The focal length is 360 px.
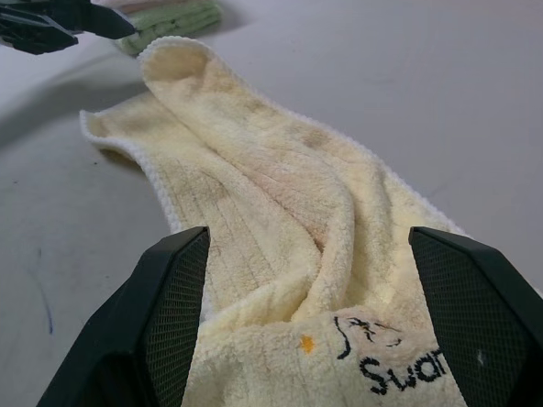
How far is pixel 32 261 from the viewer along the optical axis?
272 mm

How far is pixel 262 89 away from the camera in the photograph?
0.376 meters

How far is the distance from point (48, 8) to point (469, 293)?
1.416 feet

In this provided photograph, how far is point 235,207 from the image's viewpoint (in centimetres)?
25.6

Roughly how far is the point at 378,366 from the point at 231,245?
0.120m

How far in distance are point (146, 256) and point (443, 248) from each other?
0.224 feet

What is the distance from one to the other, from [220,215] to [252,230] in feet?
0.094

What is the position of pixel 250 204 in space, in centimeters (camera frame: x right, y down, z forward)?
(-1.5, 0.1, 25.5)

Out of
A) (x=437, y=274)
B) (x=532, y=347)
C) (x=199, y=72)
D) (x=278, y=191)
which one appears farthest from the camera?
(x=199, y=72)

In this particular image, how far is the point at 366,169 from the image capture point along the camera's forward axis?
0.270 metres

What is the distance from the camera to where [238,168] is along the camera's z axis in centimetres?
28.9

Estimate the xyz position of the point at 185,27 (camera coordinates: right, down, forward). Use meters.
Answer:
(-0.122, -0.250, 0.503)

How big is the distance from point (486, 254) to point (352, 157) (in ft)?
0.699

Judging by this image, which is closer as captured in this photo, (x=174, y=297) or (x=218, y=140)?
(x=174, y=297)

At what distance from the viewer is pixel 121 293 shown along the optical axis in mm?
67

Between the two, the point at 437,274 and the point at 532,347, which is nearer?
the point at 532,347

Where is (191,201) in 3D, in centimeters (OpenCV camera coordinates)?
(-6.0, -0.2, 27.0)

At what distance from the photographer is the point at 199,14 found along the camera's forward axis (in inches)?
19.71

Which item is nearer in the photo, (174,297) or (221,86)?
(174,297)

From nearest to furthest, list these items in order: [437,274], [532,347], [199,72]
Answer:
[532,347]
[437,274]
[199,72]

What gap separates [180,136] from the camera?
0.331m

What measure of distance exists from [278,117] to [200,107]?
0.082 meters

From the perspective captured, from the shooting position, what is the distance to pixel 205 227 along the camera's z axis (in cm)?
10.3
